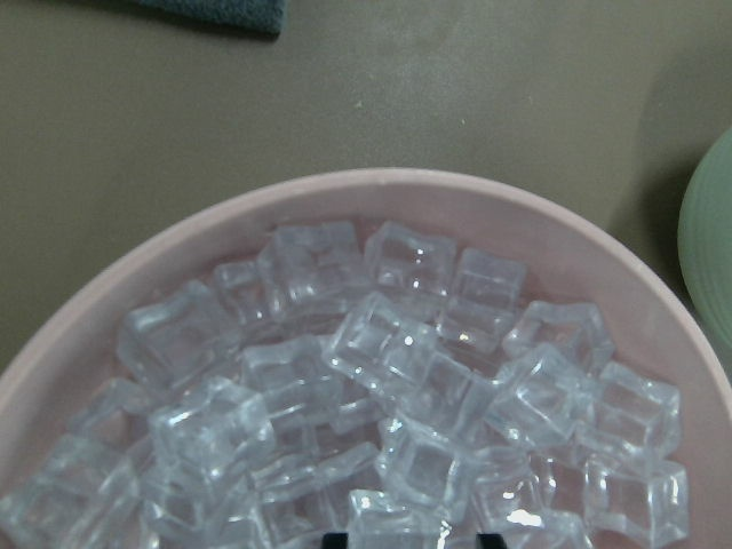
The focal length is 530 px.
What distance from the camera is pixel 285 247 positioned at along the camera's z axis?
144mm

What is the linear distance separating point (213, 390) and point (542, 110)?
189 mm

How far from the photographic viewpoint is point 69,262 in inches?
7.66

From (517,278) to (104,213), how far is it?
0.151 meters

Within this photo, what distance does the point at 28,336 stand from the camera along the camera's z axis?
19.1 cm

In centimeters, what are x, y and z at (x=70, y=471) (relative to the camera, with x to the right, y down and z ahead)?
(-7.2, 4.8, 12.7)

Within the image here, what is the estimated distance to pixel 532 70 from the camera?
241 millimetres

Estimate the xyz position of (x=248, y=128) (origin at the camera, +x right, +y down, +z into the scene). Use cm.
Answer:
(-4.7, -5.7, 21.0)

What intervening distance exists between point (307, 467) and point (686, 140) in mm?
238

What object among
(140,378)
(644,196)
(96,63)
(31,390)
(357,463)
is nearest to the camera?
(31,390)

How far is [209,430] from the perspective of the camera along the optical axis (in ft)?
0.460

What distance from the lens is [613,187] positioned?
0.250 m

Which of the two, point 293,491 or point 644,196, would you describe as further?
point 644,196

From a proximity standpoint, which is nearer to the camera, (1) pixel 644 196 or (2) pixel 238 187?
(2) pixel 238 187

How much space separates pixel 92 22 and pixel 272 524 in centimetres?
18.9

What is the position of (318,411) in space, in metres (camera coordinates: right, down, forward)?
(-0.014, 0.040, 0.154)

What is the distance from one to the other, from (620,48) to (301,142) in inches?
6.36

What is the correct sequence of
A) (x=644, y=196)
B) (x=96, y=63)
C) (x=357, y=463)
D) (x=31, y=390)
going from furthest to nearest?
(x=644, y=196), (x=96, y=63), (x=357, y=463), (x=31, y=390)

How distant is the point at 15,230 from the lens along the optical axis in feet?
0.625

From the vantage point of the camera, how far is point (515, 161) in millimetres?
238

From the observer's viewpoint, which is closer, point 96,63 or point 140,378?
point 140,378

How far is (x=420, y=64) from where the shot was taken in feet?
0.748

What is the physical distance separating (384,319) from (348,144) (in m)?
0.095
